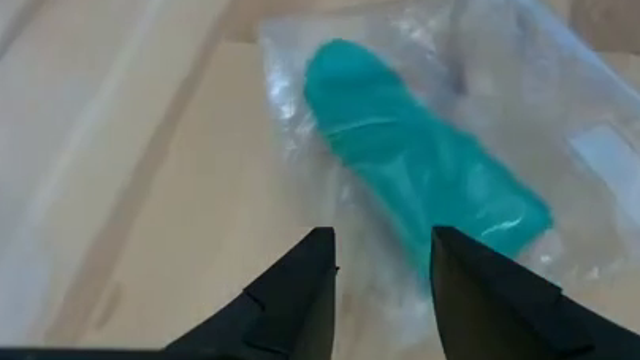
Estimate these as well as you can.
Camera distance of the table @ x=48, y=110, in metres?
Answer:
0.262 metres.
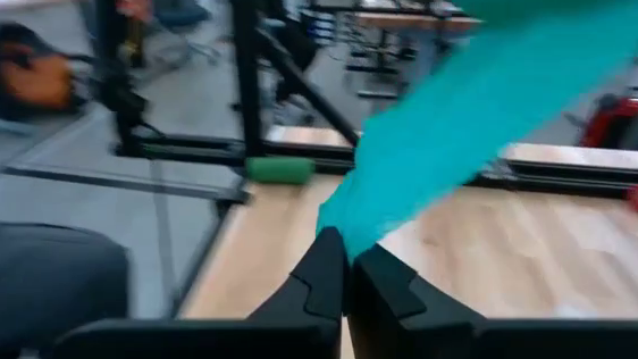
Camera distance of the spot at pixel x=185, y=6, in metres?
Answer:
3.792 metres.
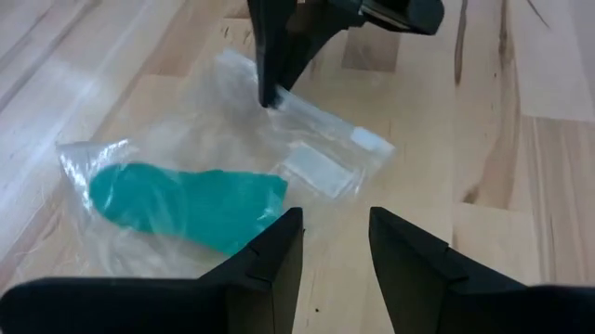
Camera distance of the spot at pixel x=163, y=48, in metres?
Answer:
0.291 metres.
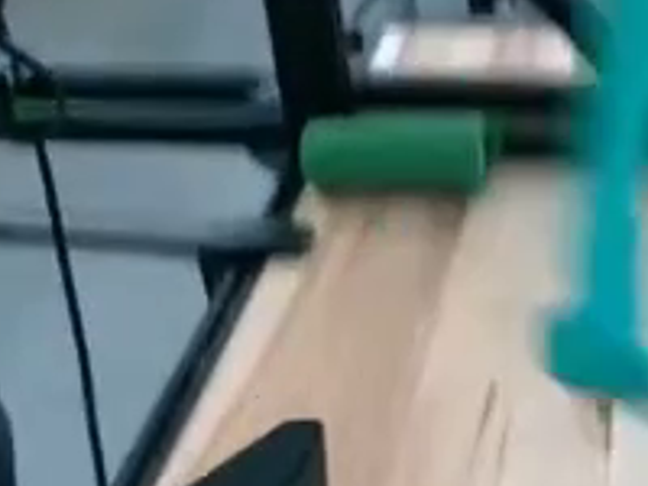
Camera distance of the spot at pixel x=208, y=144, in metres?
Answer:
0.687 metres.
